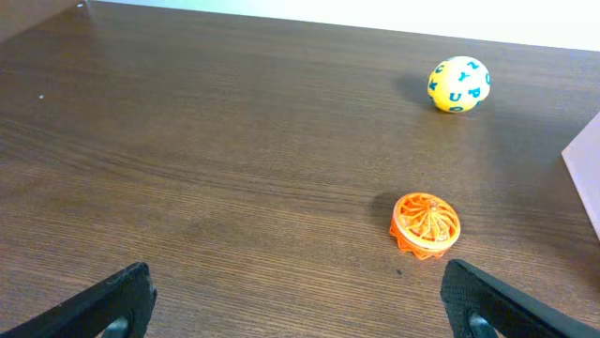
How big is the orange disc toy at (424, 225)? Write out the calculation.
Actual span ≈ 5.1 cm
Edges: (413, 253), (437, 196)
Apparent span = √((437 − 413)² + (253 − 196)²) = 62 px
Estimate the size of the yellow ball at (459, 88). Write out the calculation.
Actual span ≈ 6.2 cm
Edges: (459, 56), (459, 112)
Apparent span = 112 − 56 = 56 px
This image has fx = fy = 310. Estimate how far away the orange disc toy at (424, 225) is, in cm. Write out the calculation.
Distance = focal length × actual span ÷ apparent span = 310 × 5.1 ÷ 62 = 25.5 cm
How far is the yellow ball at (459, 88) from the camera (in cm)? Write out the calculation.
Distance = focal length × actual span ÷ apparent span = 310 × 6.2 ÷ 56 = 34.3 cm
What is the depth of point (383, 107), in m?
0.387
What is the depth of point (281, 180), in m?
0.298
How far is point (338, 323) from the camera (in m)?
0.211
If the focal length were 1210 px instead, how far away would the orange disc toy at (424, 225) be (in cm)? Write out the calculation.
Distance = focal length × actual span ÷ apparent span = 1210 × 5.1 ÷ 62 = 99.5 cm
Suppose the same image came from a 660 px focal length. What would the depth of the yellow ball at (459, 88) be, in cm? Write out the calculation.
Distance = focal length × actual span ÷ apparent span = 660 × 6.2 ÷ 56 = 73.1 cm
